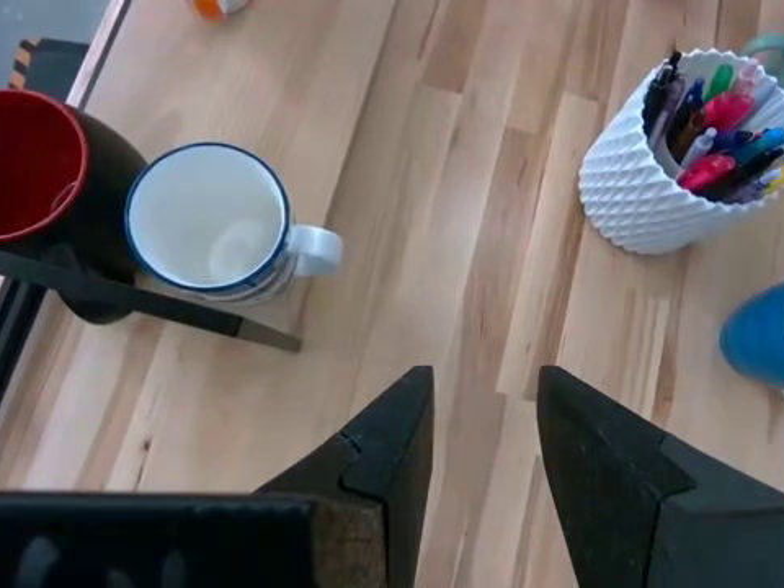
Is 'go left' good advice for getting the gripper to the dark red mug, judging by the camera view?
yes

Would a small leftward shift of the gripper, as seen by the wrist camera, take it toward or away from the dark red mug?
toward

